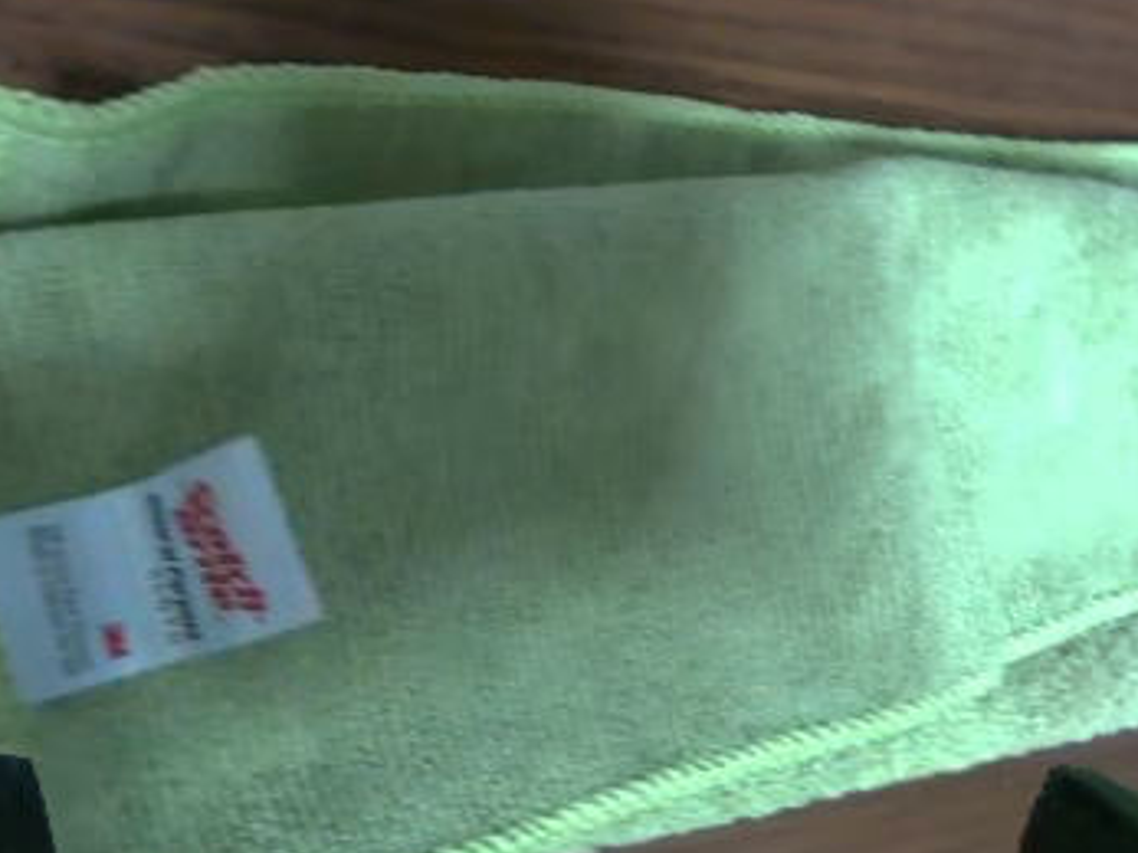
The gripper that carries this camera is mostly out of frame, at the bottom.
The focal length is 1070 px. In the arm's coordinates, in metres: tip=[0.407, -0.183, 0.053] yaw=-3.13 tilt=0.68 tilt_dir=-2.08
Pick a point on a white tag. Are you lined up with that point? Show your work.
White tag: at (145, 579)
Where the gripper would land if lowered vertically: (393, 743)
Error right in the image ~ -0.031 m
Error up in the image ~ 0.020 m
Image right, in the arm's axes = (cos(yaw), sin(yaw)) = (cos(-3.13), sin(-3.13)) = (-1.000, -0.012)
Image up, in the arm's axes = (-sin(yaw), cos(yaw)) = (0.012, -1.000)
Move = error right * image right + error up * image up = -0.031 * (-1.000, -0.012) + 0.020 * (0.012, -1.000) = (0.031, -0.020) m
New position = tip + move = (0.407, -0.183) + (0.031, -0.020) = (0.438, -0.203) m
Length of the move = sqrt(0.031**2 + (-0.020)**2) = 0.037 m
Lined up (within 0.02 m)? 0.037 >= 0.02, so no
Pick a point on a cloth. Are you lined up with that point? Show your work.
Cloth: at (860, 454)
Where the gripper would land if lowered vertically: (393, 743)
Error right in the image ~ 0.070 m
Error up in the image ~ 0.039 m
Image right, in the arm's axes = (cos(yaw), sin(yaw)) = (cos(-3.13), sin(-3.13)) = (-1.000, -0.012)
Image up, in the arm's axes = (-sin(yaw), cos(yaw)) = (0.012, -1.000)
Move = error right * image right + error up * image up = 0.070 * (-1.000, -0.012) + 0.039 * (0.012, -1.000) = (-0.070, -0.040) m
New position = tip + move = (0.407, -0.183) + (-0.070, -0.040) = (0.337, -0.223) m
Length of the move = sqrt((-0.070)**2 + (-0.040)**2) = 0.081 m
Lined up (within 0.02 m)? 0.081 >= 0.02, so no
